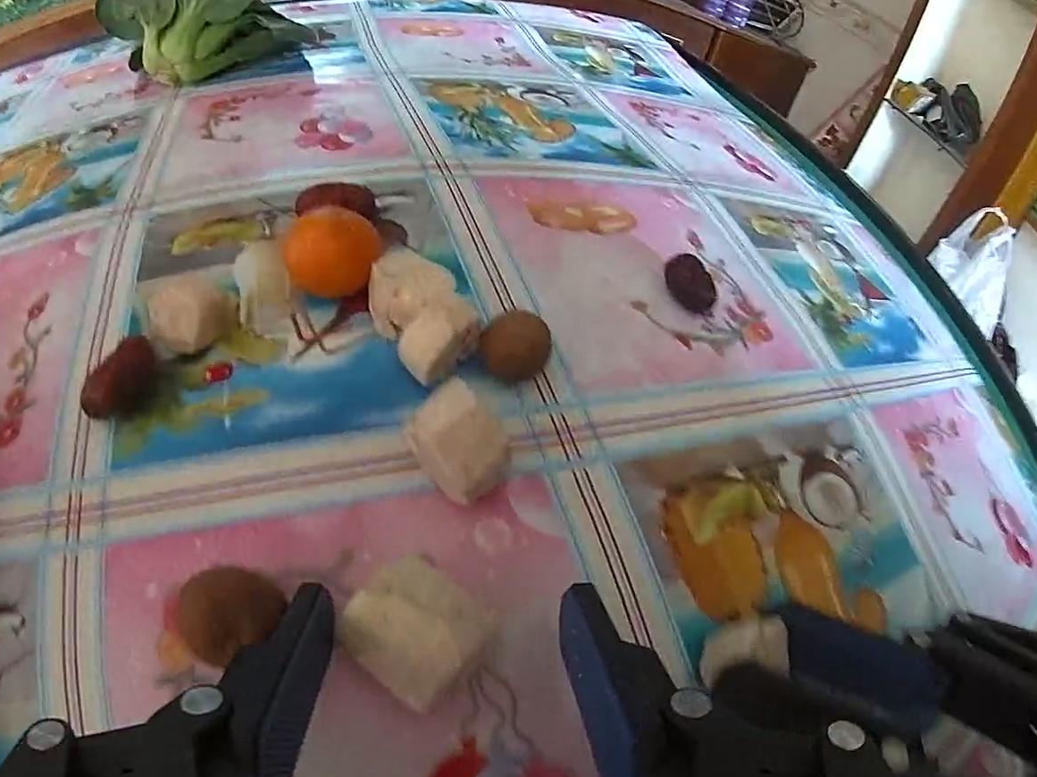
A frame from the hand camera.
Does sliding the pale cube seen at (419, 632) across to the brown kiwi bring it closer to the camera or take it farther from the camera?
Farther.

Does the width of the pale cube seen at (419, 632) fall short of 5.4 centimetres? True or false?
True.

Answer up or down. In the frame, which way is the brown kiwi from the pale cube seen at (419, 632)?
Up.

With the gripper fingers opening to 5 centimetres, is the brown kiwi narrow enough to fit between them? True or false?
True.

